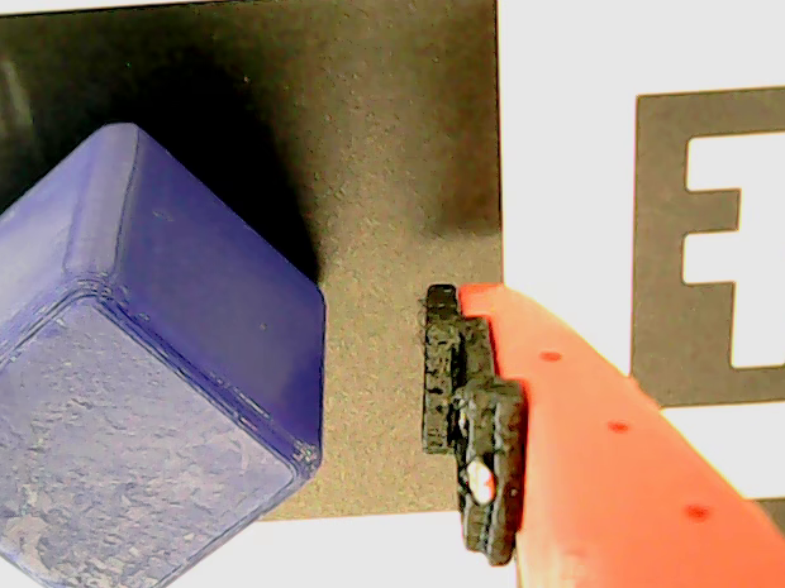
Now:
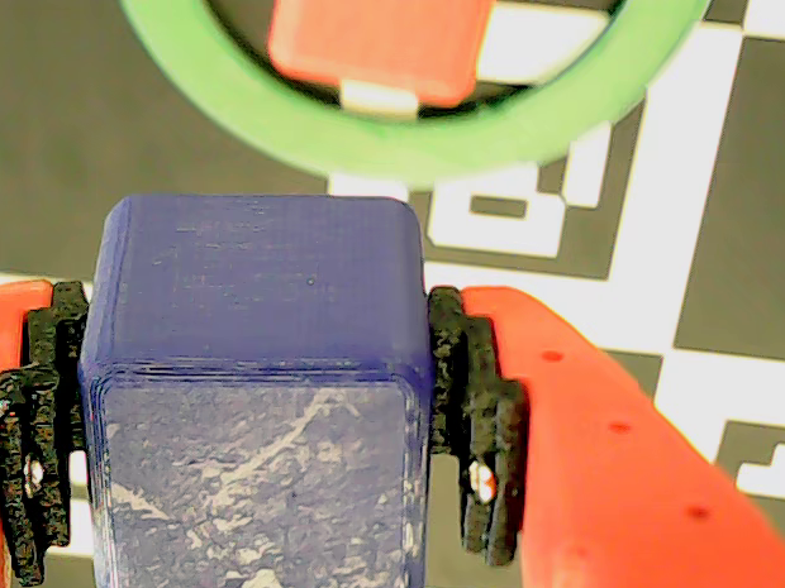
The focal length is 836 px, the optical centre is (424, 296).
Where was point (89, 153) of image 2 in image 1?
out of view
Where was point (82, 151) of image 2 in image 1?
out of view
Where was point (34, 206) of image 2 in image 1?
out of view
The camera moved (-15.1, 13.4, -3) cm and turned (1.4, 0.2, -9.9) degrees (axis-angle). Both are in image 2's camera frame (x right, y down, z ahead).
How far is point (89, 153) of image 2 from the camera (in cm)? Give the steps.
Match in image 1: out of view, so can't triangulate
Depth ≈ 22.3 cm
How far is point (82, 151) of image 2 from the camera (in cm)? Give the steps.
Match in image 1: out of view, so can't triangulate
Depth ≈ 22.3 cm
